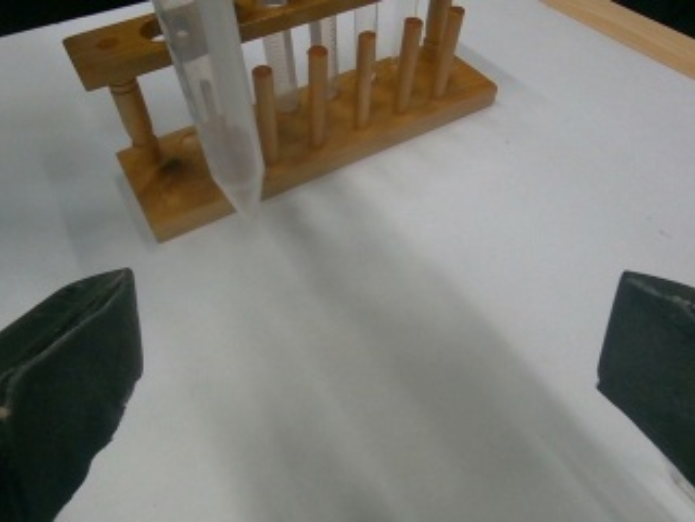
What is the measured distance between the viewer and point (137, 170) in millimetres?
260

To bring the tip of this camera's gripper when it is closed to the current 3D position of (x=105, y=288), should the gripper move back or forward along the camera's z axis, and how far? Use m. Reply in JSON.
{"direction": "back", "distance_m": 0.035}

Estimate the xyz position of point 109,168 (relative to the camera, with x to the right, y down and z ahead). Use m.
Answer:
(-0.147, -0.057, 0.284)

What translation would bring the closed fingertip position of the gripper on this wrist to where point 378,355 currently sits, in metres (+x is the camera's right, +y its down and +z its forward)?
(0.012, 0.036, 0.102)

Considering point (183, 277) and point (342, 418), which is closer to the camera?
point (342, 418)

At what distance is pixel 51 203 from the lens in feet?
0.868

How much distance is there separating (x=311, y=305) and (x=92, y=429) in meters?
0.161

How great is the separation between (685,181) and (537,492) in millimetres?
214

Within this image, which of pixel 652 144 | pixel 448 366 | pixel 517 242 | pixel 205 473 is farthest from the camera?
pixel 652 144

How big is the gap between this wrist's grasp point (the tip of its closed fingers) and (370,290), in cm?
12.4

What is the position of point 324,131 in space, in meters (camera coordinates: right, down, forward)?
(-0.013, -0.074, 0.270)

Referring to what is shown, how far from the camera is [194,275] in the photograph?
0.781ft

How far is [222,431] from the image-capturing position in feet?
0.627

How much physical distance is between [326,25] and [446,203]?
120 millimetres

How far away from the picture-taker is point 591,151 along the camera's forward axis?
30.5 centimetres

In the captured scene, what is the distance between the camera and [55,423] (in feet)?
0.202

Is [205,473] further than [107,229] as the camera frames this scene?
No

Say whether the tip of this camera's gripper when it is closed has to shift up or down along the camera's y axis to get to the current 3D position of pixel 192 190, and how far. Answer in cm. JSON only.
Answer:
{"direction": "up", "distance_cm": 4.5}

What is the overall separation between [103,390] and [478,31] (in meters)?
0.410

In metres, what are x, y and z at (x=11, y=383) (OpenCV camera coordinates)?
(-0.040, 0.015, 0.054)

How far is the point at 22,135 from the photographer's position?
0.984 feet

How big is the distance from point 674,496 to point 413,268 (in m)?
0.137

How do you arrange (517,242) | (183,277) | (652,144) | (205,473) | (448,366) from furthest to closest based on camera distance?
(652,144)
(517,242)
(183,277)
(448,366)
(205,473)

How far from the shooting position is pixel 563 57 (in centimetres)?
37.1

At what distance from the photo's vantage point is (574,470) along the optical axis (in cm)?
18.8

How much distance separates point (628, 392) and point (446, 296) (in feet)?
0.503

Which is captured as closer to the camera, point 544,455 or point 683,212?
point 544,455
